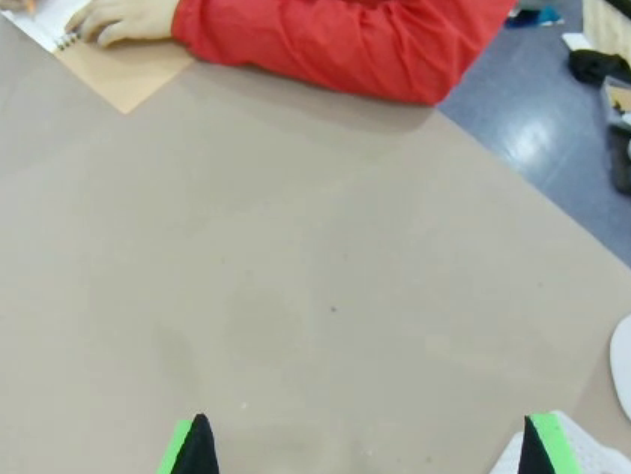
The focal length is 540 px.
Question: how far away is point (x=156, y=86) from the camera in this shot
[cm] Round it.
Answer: 55 cm

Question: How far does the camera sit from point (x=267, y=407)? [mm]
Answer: 431 mm

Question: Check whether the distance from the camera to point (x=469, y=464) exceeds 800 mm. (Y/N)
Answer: N

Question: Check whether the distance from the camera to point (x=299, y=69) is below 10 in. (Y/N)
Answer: N

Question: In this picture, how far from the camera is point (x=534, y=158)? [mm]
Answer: 1711 mm

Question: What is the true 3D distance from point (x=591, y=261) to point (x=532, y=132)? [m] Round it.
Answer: 1.37 m

